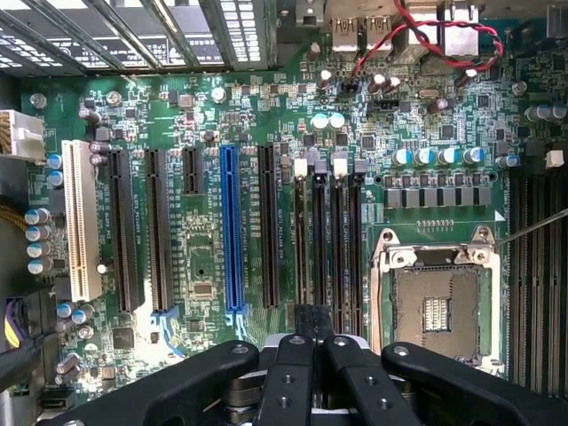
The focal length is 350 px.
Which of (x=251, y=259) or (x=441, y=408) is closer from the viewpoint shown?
(x=441, y=408)

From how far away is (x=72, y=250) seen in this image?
7.31 inches

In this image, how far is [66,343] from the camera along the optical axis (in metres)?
0.203

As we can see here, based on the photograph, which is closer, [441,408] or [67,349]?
[441,408]

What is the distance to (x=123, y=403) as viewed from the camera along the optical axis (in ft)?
0.249

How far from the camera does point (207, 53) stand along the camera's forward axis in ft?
0.589

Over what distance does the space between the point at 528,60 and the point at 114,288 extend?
274mm

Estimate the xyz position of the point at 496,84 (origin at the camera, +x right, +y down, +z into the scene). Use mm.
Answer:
(123, -77, 200)

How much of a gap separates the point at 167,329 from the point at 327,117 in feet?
0.486

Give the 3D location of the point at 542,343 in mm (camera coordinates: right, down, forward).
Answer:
(156, 76, 208)

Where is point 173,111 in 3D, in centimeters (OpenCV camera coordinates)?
(-6.2, -6.0, 19.8)

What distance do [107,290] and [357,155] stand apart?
0.540ft

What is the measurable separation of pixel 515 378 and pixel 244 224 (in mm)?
187

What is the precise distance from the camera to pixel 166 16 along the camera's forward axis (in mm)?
139

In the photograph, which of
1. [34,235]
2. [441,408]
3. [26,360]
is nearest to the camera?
[441,408]

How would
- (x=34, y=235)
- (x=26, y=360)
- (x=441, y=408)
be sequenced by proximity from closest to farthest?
(x=441, y=408), (x=26, y=360), (x=34, y=235)

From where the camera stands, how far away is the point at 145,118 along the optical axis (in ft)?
0.648

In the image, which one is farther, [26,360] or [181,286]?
[181,286]

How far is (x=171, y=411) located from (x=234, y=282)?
0.115 meters

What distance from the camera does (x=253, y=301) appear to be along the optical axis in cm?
20.4

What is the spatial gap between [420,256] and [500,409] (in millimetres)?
131

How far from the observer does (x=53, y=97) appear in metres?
0.195

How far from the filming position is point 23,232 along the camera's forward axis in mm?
199
